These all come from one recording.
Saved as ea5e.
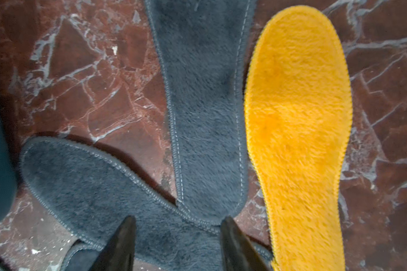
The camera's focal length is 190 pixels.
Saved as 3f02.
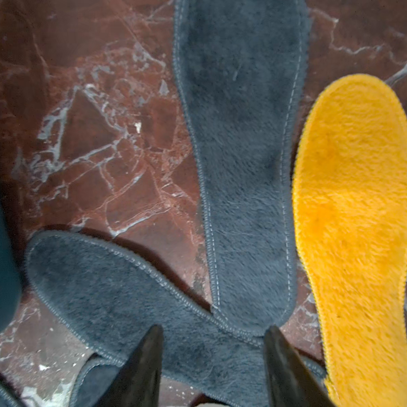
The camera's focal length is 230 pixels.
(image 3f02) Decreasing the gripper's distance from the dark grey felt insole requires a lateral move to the left.
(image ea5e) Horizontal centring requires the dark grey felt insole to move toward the right.
